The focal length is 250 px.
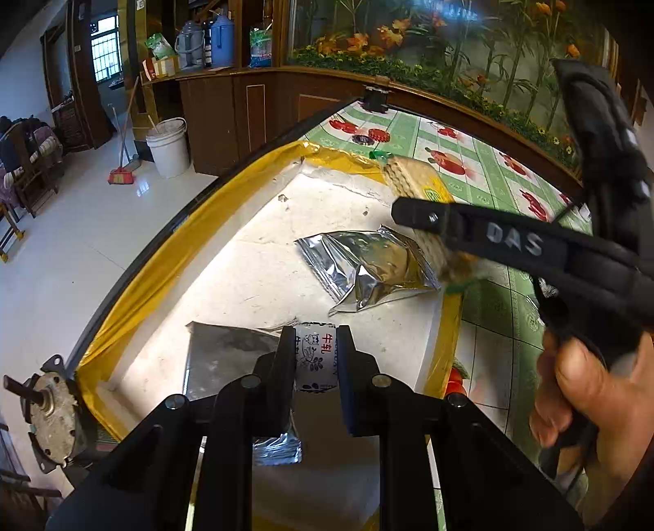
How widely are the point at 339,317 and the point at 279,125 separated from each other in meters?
1.443

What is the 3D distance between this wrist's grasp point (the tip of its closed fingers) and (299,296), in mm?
55

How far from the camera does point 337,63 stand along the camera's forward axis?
0.958 m

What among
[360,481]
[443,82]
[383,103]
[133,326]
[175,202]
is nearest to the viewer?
[360,481]

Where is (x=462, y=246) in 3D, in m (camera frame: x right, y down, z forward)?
(0.053, -0.008, 0.079)

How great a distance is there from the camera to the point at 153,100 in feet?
4.116

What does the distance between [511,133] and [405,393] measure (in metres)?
1.389

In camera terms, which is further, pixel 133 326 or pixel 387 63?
pixel 387 63

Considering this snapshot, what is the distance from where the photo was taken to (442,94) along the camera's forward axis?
2.961 feet

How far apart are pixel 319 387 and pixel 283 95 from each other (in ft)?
4.774

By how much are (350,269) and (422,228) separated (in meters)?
0.062

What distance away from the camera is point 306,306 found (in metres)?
0.178

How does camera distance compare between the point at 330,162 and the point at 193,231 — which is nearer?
the point at 193,231

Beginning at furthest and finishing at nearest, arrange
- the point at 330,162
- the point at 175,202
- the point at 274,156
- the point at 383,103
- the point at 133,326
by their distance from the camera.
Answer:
the point at 175,202
the point at 383,103
the point at 330,162
the point at 274,156
the point at 133,326

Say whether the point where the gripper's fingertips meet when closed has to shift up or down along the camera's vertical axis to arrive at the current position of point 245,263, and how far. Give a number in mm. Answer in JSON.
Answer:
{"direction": "up", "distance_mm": 38}

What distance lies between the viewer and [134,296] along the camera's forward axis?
0.128 m

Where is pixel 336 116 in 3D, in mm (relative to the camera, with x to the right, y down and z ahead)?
(41, -283, 407)

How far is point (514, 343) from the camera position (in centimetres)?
16.7

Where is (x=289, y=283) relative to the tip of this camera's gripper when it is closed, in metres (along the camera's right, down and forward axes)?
(-0.019, -0.023, 0.058)

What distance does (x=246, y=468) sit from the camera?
4.6cm

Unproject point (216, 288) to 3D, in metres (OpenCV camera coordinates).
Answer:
(-0.074, 0.015, 0.180)

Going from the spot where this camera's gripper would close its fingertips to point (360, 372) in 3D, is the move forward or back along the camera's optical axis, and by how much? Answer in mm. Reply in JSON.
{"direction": "back", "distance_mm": 45}

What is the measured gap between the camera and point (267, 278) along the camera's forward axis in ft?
0.623

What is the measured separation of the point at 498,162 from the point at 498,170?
0.198 ft

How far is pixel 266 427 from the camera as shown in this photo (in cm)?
6.4

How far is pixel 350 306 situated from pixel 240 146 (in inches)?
57.77
